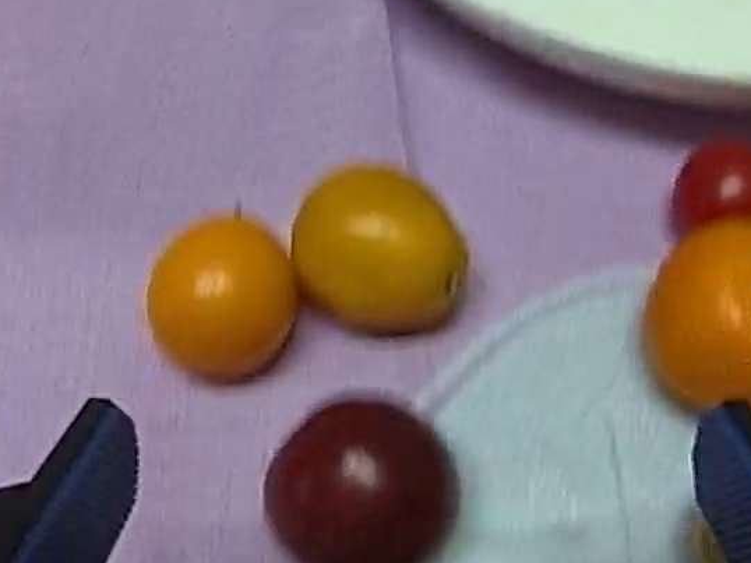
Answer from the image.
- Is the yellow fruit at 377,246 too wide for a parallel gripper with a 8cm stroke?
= No.
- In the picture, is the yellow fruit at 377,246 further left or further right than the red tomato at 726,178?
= left
